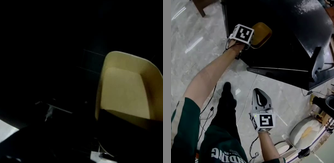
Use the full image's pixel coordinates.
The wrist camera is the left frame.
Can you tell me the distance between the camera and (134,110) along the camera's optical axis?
0.130 meters

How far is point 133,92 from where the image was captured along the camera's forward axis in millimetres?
144

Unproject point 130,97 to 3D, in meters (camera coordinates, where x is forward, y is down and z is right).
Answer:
(0.140, 0.032, 0.092)

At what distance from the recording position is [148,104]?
5.10 inches

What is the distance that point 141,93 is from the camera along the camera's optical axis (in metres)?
0.140

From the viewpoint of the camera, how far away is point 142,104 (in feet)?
0.434

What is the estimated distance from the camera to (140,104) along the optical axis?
13.3 centimetres

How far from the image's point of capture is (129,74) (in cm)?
16.6

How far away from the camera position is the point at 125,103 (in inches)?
5.39
